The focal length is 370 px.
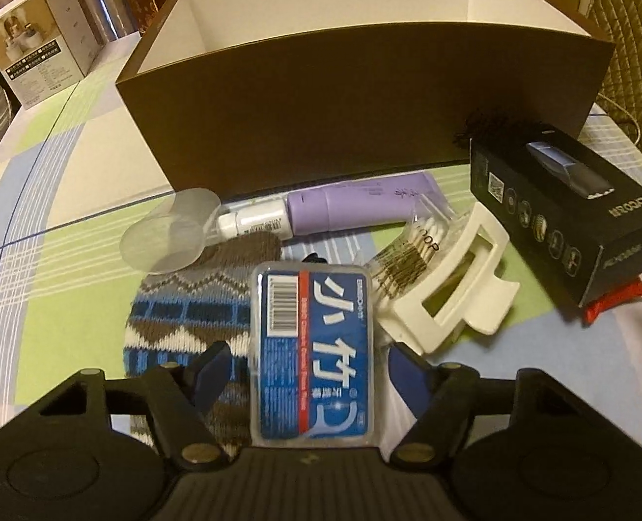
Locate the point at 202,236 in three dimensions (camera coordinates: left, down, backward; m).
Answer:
(0.067, -0.014, -0.199)

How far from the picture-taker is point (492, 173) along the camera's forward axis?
0.697 feet

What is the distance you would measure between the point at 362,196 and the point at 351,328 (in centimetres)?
10.1

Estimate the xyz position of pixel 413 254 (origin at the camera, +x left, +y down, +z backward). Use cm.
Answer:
(-5.2, -0.3, -20.2)

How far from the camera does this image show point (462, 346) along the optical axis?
19.3 centimetres

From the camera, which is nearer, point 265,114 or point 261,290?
point 261,290

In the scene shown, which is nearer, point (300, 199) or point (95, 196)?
point (300, 199)

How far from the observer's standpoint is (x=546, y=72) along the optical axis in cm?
19.0

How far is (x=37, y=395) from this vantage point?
0.20 metres

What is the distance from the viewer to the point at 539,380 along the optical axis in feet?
0.26

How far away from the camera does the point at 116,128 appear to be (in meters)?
0.35

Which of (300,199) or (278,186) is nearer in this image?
(300,199)

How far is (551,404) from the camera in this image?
7.3 cm

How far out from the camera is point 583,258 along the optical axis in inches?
5.81

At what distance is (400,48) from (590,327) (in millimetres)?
206

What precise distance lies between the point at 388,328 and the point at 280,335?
2.31 inches

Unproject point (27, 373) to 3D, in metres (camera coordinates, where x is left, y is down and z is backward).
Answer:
(0.228, 0.089, -0.207)

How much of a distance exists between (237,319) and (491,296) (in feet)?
0.43

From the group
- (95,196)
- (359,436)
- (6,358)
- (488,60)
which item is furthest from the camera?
(95,196)

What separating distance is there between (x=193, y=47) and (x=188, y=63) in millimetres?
205

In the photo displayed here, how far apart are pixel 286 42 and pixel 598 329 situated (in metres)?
0.25

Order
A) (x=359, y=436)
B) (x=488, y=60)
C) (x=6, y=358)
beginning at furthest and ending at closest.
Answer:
1. (x=6, y=358)
2. (x=488, y=60)
3. (x=359, y=436)

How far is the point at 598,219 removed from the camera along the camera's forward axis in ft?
0.47
